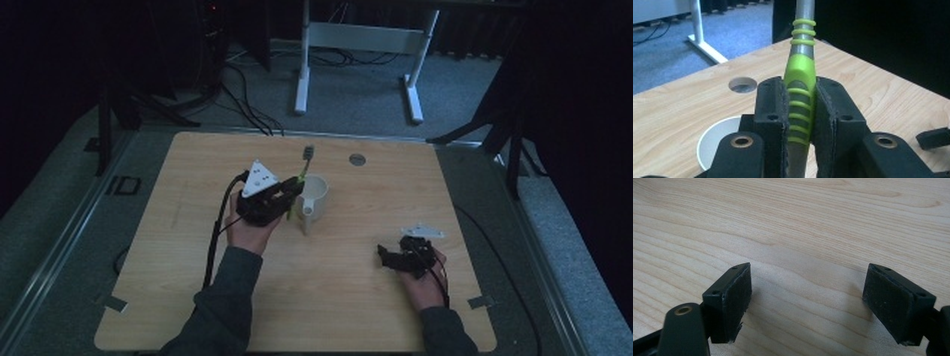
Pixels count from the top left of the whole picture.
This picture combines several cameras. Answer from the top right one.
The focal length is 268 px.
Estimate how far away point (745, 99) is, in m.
0.426
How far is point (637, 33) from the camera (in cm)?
183.2
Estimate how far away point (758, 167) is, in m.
0.063
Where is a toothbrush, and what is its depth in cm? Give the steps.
Location: (799, 111)
Edges: (787, 91), (816, 92)
Size in pixels = sqrt((816 - 787)**2 + (92 - 91)**2) = 29 px
True size ~ 1.1 cm
Distance from the camera = focal length * true size / size in pixels = 268 * 1.1 / 29 = 10.2 cm
